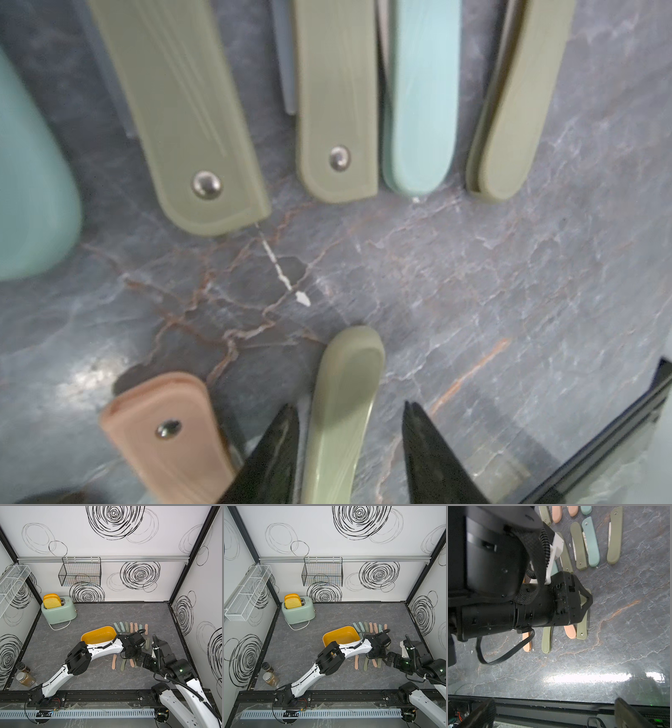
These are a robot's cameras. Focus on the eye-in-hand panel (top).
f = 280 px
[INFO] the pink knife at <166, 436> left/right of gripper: left
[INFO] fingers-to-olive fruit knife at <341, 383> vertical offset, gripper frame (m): 0.009 up
